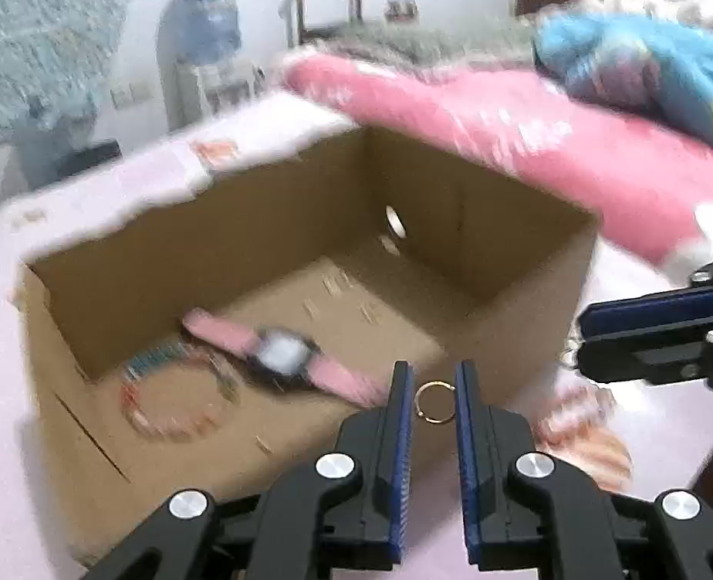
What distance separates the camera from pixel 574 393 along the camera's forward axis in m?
0.28

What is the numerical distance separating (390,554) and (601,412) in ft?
0.81

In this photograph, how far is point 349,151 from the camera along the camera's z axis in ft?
1.23

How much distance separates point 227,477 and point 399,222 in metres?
0.25

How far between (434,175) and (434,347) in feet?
0.41

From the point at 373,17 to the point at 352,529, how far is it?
2.55 metres

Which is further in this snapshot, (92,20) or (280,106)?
(92,20)

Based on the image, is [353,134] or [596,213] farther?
[353,134]

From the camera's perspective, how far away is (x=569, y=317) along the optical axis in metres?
0.27

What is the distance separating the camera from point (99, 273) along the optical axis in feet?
0.95

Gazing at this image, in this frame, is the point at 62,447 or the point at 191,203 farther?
the point at 191,203

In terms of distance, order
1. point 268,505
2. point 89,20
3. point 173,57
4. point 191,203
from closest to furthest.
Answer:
point 268,505 → point 191,203 → point 89,20 → point 173,57

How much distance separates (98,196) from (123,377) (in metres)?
0.36

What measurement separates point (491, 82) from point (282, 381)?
0.66 m

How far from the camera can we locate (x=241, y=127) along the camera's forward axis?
0.69 metres

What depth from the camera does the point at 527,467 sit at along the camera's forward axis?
76mm

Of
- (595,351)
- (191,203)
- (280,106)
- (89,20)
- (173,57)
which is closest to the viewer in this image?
(595,351)

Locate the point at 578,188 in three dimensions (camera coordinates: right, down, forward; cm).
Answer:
(21.8, -10.0, 42.4)

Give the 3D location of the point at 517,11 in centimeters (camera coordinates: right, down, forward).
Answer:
(100.8, -184.9, 260.8)

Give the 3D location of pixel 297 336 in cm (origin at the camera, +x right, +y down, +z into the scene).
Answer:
(-4.1, 3.2, 32.2)

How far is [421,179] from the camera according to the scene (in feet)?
1.15

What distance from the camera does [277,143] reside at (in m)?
0.62

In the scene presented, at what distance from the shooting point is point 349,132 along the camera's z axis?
367 millimetres
